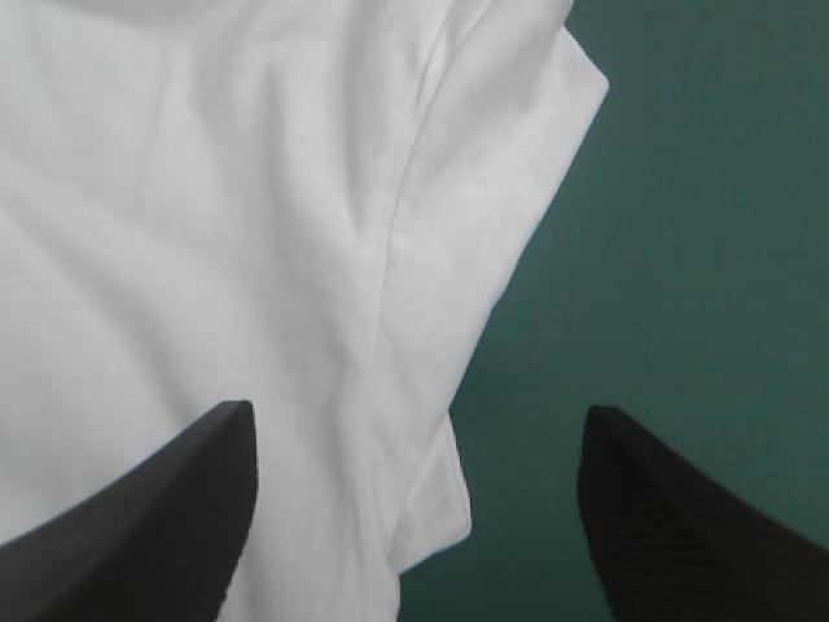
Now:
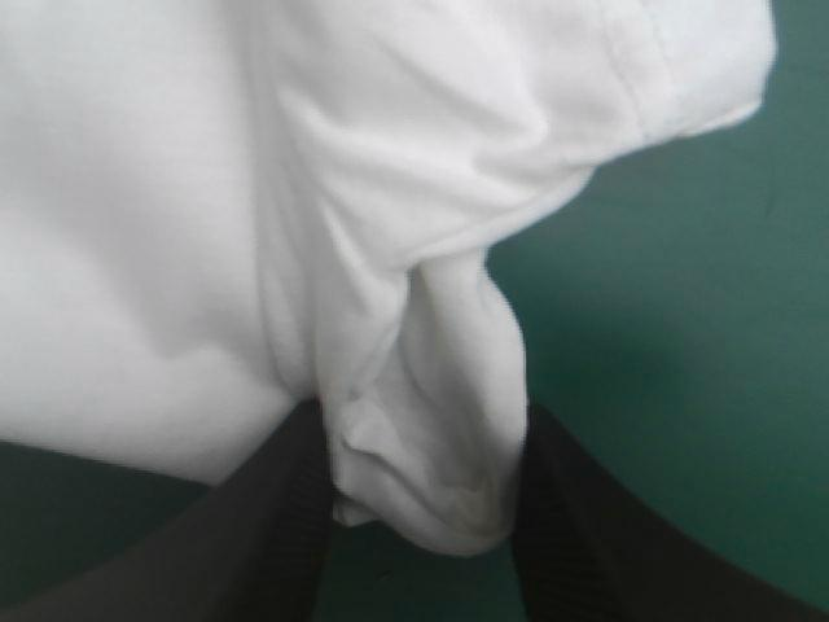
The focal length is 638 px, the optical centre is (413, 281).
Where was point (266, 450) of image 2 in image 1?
on the gripper
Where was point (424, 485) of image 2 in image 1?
out of view
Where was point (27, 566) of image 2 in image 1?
out of view
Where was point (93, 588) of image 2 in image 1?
on the gripper
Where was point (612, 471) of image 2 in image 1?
on the gripper
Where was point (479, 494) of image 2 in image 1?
out of view
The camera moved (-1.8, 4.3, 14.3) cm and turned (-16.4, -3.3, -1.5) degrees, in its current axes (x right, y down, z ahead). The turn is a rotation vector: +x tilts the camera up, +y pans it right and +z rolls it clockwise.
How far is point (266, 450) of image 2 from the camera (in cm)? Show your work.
In image 1: it moves with the camera, so can't triangulate
Depth: about 9.8 cm
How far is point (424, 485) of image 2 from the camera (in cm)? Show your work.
In image 1: out of view, so can't triangulate
Depth: about 11.4 cm
